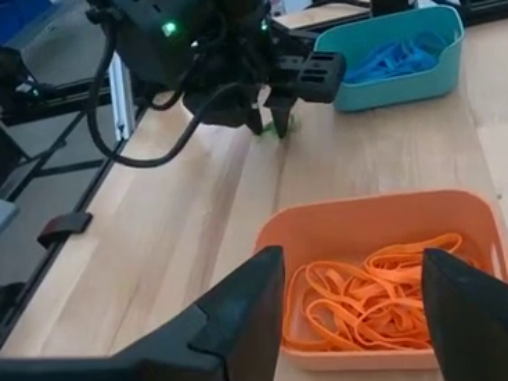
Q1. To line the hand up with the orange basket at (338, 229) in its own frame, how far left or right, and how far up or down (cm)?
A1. right by 0.5cm, down by 8.4cm

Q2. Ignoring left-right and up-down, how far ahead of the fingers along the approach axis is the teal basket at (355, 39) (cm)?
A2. 44.5cm

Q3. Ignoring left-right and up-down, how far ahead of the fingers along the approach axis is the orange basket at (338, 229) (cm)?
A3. 19.3cm

